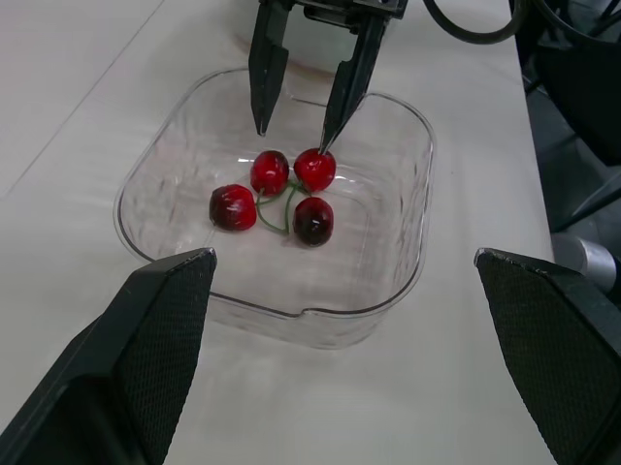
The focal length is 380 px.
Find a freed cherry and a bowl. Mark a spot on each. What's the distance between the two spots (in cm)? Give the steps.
Freed cherry: pixel (313, 217), depth ≈ 24.1 cm
Bowl: pixel (324, 295), depth ≈ 24.3 cm
Gap in the image plane ≈ 5.0 cm
Depth gap = 24.3 - 24.1 = 0.2 cm
Straight-line distance = √(gap in the image plane² + depth gap²) = √(5.0² + 0.2²) = 5.0 cm
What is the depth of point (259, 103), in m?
0.220
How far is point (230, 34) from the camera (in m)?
0.386
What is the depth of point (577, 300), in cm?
6.7
